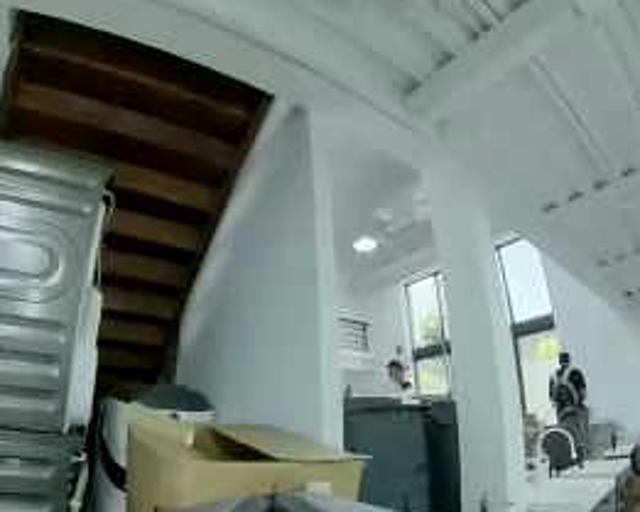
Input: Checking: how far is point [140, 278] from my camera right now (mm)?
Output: around 2055 mm
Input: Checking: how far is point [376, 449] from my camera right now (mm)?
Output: around 1364 mm
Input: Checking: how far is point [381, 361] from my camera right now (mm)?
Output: around 5788 mm
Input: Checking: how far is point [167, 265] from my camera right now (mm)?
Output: around 2180 mm
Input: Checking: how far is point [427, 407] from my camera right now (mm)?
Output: around 1624 mm
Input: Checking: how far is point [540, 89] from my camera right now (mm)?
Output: around 2007 mm
